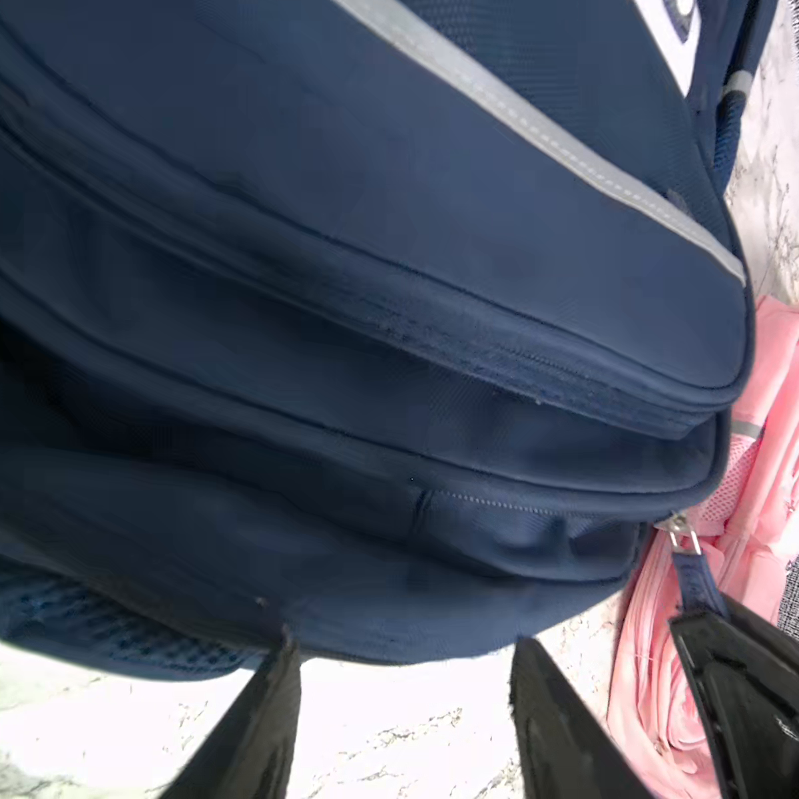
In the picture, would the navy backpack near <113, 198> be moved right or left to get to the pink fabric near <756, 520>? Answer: right
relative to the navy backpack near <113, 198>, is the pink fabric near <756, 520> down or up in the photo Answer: down
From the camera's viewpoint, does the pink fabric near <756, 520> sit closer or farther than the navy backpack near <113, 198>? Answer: farther
